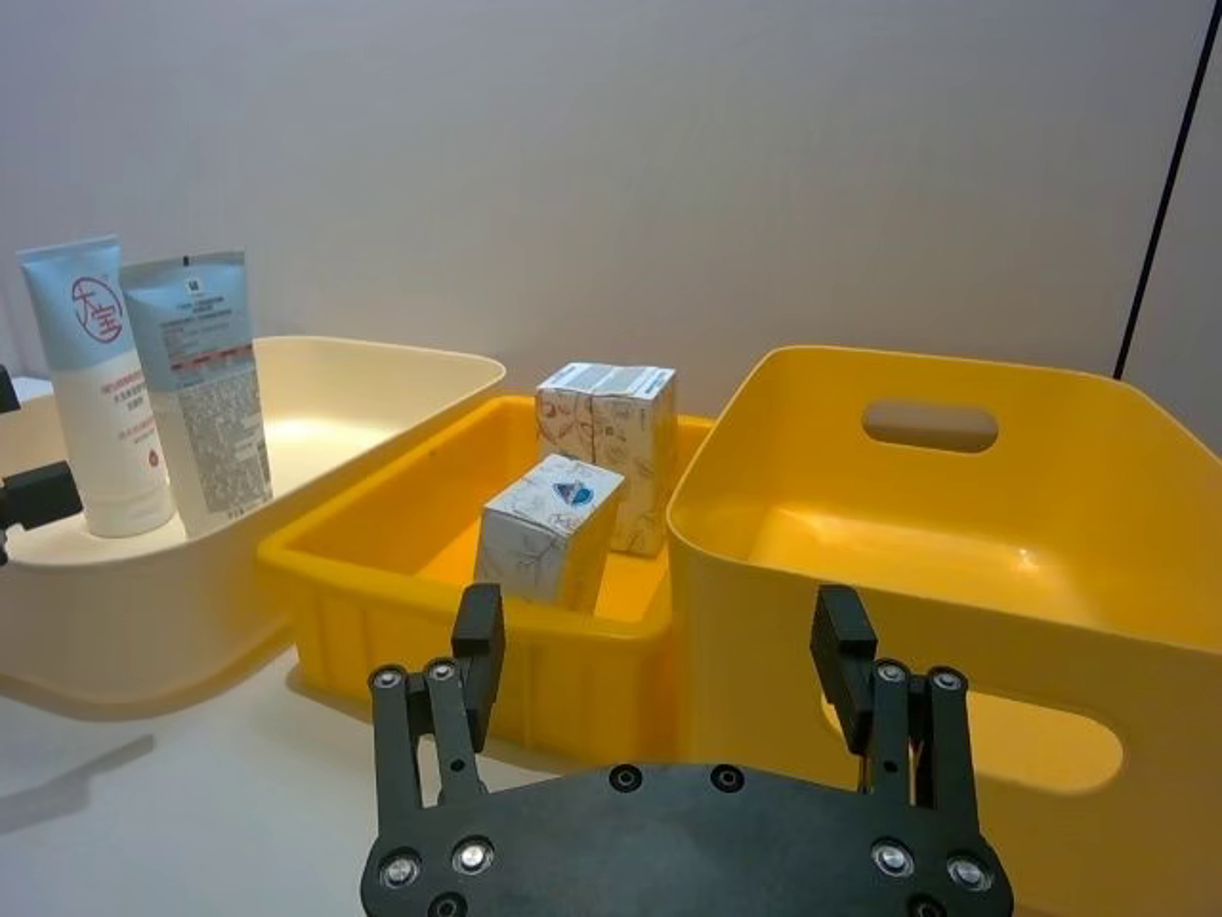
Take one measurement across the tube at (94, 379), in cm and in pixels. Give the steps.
True size ≈ 17.4 cm
Edges: (67, 244), (127, 534)
Apparent size = √((127 - 67)² + (534 - 244)²) = 296 px
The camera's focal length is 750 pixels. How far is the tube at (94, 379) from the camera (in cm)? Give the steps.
Distance from the camera = focal length · true size / apparent size = 750 · 17.4 / 296 = 44.1 cm
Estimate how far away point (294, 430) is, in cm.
63.4
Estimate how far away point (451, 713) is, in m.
0.142
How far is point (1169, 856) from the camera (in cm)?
21.3
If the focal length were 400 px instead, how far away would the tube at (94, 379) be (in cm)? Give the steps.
Distance from the camera = focal length · true size / apparent size = 400 · 17.4 / 296 = 23.5 cm
